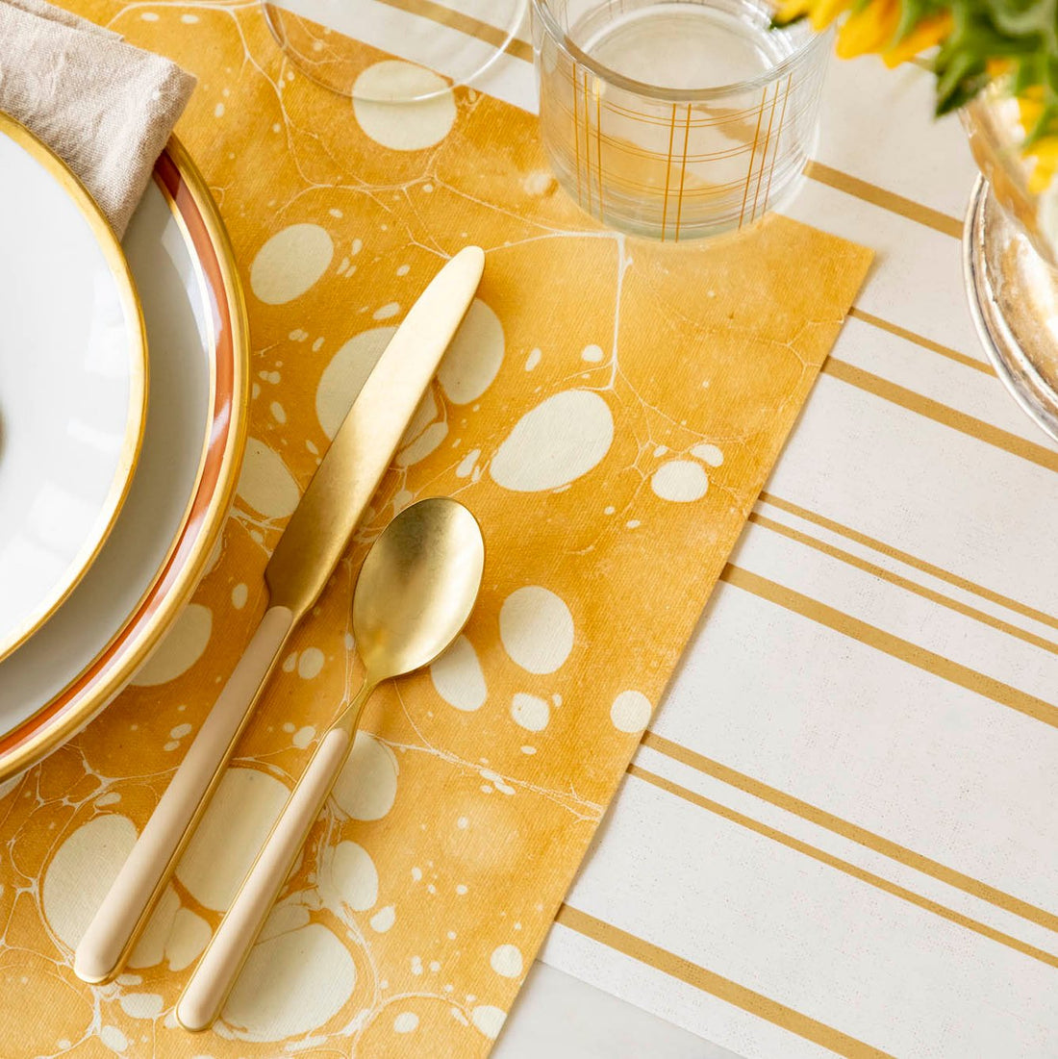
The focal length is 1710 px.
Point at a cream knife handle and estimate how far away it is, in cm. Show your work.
Location: (178, 807)
Edge pixels: (86, 978), (286, 610)
Apparent span = √((286 - 86)² + (978 - 610)²) = 419 px
Real span ≈ 11.5 cm
Depth = focal length · real span / apparent span = 1710 · 11.5 / 419 = 46.9 cm
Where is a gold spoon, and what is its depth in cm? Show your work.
Location: (388, 645)
Edge pixels: (188, 1026), (460, 505)
Apparent span = √((460 - 188)² + (1026 - 505)²) = 588 px
Real span ≈ 16.7 cm
Depth = focal length · real span / apparent span = 1710 · 16.7 / 588 = 48.6 cm
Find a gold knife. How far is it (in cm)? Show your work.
Location: (286, 601)
Edge pixels: (90, 977), (471, 247)
Apparent span = √((471 - 90)² + (977 - 247)²) = 823 px
Real span ≈ 23.6 cm
Depth = focal length · real span / apparent span = 1710 · 23.6 / 823 = 49.0 cm
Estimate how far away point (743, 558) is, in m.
0.50
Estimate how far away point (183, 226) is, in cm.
47.0
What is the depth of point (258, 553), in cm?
50.1
